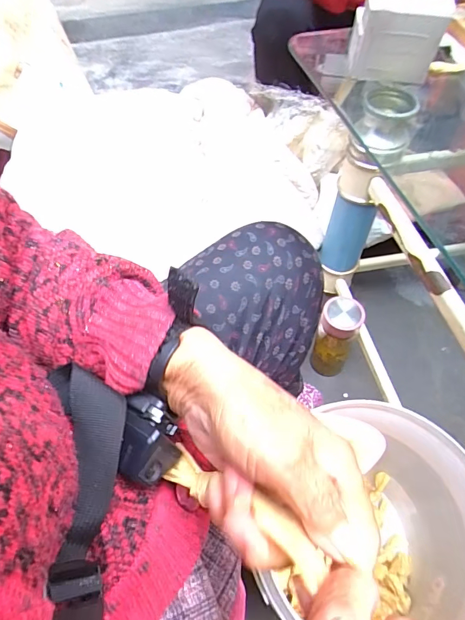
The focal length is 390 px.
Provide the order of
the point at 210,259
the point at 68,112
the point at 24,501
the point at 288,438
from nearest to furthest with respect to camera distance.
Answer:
1. the point at 24,501
2. the point at 288,438
3. the point at 210,259
4. the point at 68,112

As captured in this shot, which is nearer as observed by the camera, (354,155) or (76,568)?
(76,568)

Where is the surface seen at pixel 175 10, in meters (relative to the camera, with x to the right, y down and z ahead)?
(-0.246, -1.286, 1.688)

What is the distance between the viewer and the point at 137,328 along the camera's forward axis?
0.228 metres

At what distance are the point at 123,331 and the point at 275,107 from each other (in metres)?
0.820

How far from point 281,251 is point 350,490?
0.749 ft

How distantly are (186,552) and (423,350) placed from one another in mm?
746

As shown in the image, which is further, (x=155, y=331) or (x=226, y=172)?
(x=226, y=172)

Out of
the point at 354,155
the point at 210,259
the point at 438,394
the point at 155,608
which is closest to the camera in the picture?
the point at 155,608

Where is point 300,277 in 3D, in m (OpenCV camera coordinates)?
(0.065, -0.031, 0.373)

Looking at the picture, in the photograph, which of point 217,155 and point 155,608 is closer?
point 155,608

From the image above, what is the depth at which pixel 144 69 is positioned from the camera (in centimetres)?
148.5

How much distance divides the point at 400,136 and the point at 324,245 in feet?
0.785

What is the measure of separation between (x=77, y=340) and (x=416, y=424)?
0.422 meters

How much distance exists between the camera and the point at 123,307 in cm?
24.2

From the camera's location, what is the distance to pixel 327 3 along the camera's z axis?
0.813m

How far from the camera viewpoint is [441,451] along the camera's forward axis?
0.480 meters

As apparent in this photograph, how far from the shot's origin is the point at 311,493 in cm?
18.0

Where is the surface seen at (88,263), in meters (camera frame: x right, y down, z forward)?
(-0.095, -0.030, 0.258)

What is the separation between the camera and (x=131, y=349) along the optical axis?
0.732ft

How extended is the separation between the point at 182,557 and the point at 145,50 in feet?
6.250

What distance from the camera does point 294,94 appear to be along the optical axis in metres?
0.843

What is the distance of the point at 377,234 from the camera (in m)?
0.797
